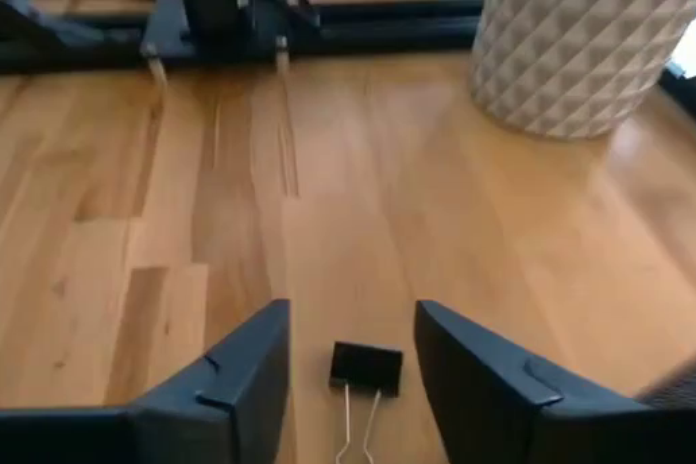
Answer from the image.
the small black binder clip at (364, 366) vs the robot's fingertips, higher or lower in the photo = lower
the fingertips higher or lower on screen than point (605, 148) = lower
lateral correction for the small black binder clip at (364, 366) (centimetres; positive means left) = -1
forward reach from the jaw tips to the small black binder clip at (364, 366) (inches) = 3
